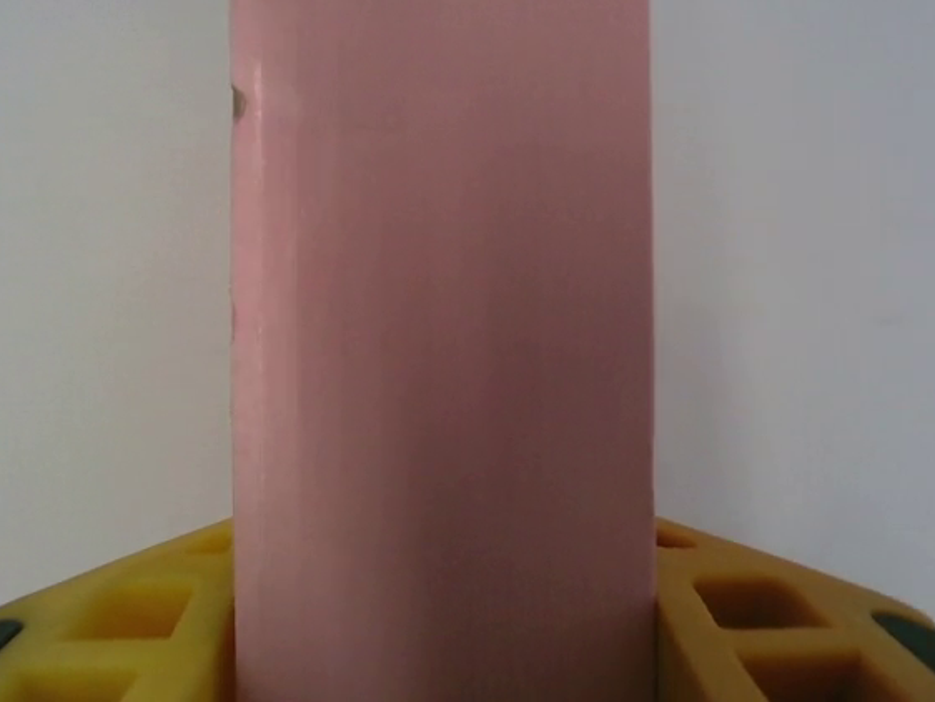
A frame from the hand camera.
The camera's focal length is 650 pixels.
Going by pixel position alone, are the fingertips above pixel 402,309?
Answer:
no
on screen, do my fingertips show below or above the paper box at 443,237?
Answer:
below
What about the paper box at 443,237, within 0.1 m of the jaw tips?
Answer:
yes
